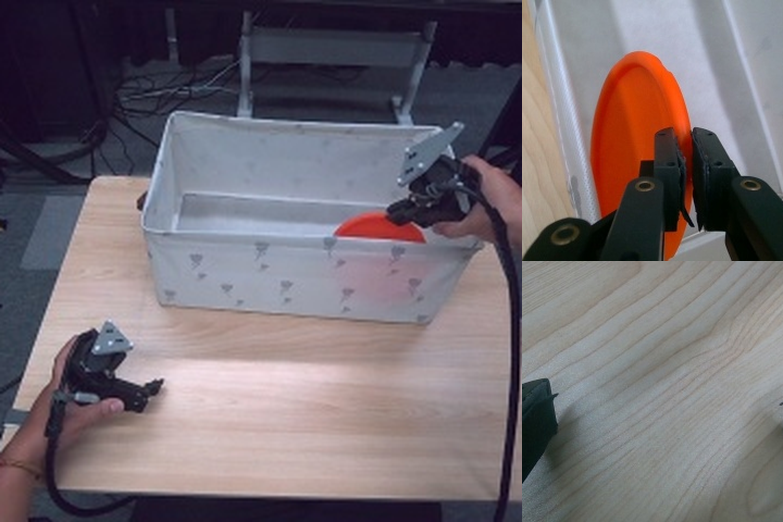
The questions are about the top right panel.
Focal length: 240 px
the depth at point <644, 48>? Give it in cm.
=> 32.7cm
Please compare point <752, 190> and point <545, 191> and say which is nearer to the camera.
=> Point <752, 190>
Has point <596, 55> got more than 66cm of space between it and the camera? Yes or no?
=> No
what depth is point <601, 36> at
Give it in cm.
=> 31.5cm
From where this photo was taken, how far away is point <550, 115>? Give it in cm.
=> 28.1cm
What's the 3D distance point <601, 36> to point <545, 191>? Give it in cm.
=> 20.5cm
